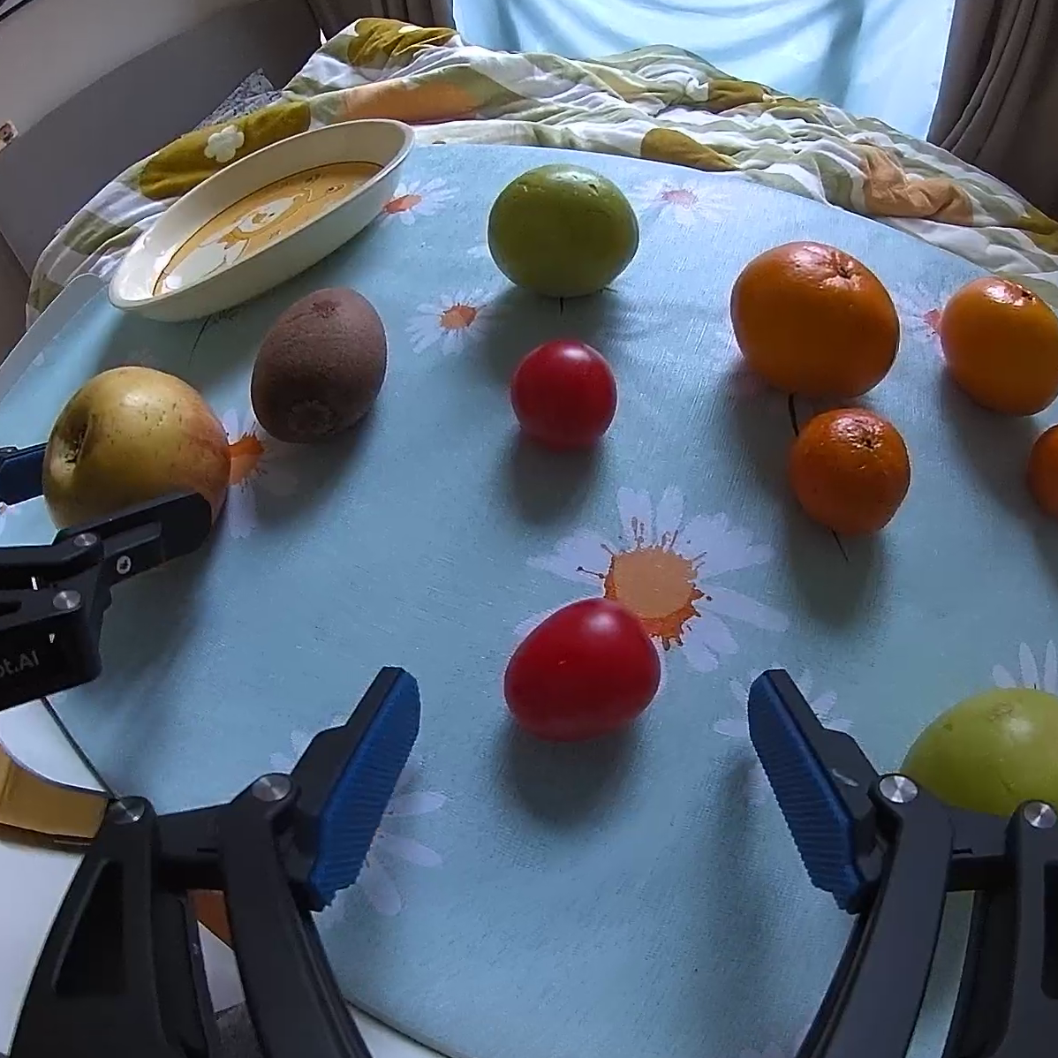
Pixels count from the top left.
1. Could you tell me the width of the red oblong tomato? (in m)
Somewhere near 0.034 m.
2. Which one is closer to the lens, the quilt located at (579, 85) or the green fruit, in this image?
The green fruit, by the look of it.
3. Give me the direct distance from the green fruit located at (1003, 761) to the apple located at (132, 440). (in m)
About 0.229 m.
